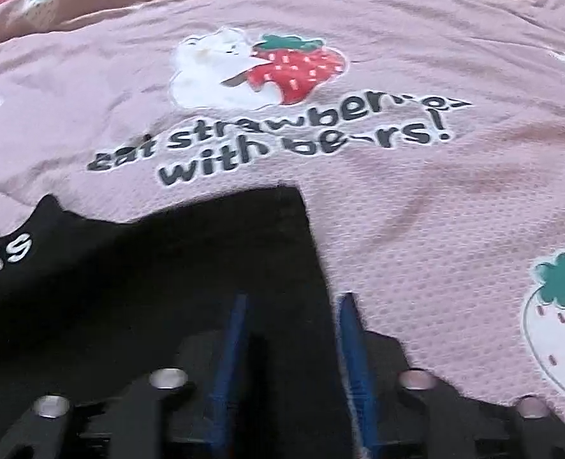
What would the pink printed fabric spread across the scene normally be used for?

Covering a bed

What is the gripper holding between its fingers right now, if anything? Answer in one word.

Nothing

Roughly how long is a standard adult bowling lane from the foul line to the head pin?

A standard bowling lane is about 18 metres (60 feet) from the foul line to the head pin.

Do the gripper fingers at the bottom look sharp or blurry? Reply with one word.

Blurry

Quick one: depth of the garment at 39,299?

Around 5.9 inches.

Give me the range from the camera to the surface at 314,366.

Roughly 5.2 inches from the viewpoint.

